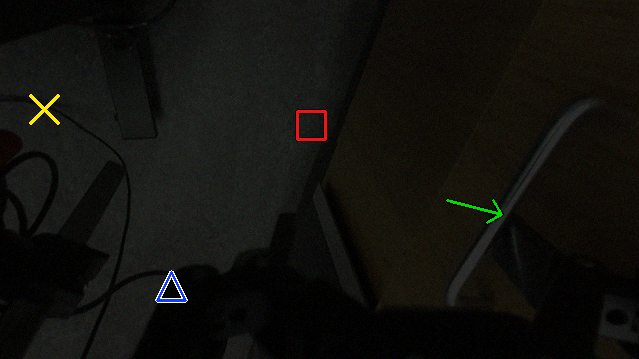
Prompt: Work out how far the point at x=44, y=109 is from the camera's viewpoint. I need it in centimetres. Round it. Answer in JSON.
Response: {"answer_cm": 78}

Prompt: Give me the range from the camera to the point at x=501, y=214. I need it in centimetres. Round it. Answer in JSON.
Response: {"answer_cm": 15}

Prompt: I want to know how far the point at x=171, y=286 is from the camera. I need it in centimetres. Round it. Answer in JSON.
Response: {"answer_cm": 10}

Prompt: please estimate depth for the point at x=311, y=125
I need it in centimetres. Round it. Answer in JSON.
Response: {"answer_cm": 93}

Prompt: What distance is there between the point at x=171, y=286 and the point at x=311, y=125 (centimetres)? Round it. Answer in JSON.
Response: {"answer_cm": 84}

